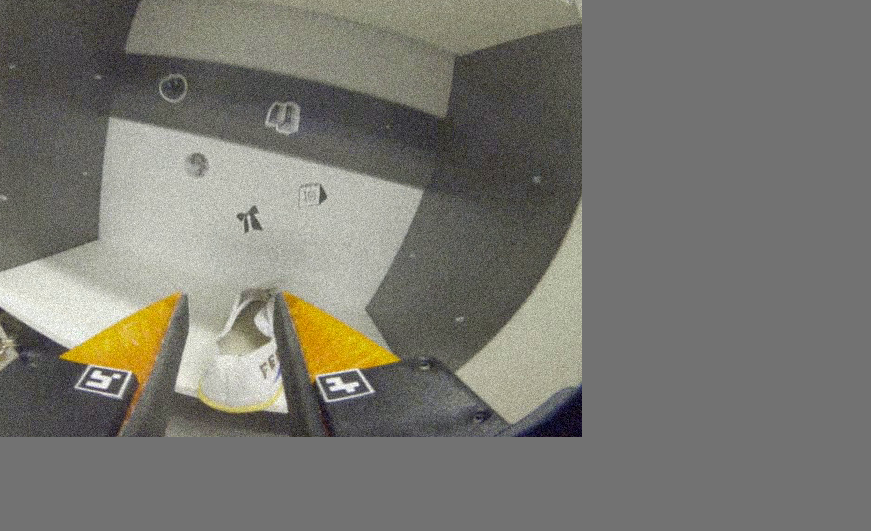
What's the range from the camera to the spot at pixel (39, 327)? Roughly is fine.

0.19 m

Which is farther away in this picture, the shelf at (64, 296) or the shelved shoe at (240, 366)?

the shelf

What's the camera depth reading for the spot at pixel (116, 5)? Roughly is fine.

0.25 m

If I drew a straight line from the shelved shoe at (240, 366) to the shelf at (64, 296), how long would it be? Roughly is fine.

0.23 m

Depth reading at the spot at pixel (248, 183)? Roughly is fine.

0.41 m

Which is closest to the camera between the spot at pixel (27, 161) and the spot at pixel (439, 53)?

the spot at pixel (27, 161)

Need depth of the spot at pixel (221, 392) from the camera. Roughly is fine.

0.18 m

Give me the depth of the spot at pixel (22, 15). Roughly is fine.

0.12 m

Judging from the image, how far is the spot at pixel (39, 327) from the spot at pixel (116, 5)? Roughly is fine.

0.47 m

